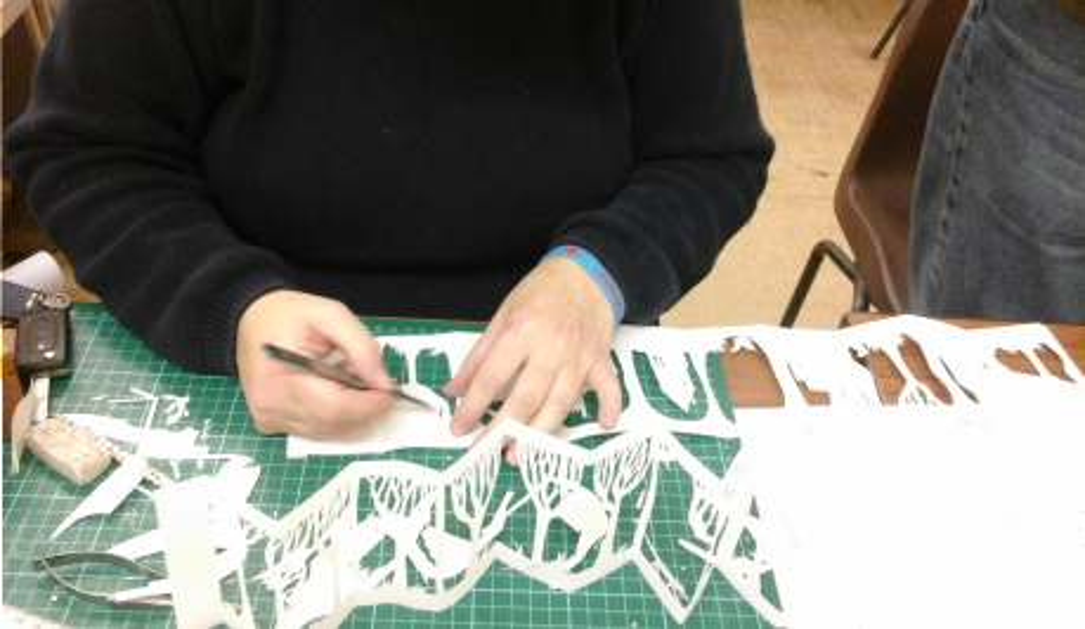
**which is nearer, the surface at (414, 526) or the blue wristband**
surface at (414, 526)

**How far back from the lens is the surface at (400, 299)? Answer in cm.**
113.5

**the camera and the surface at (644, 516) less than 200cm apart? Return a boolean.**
true

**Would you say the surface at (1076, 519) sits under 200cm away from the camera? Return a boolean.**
true

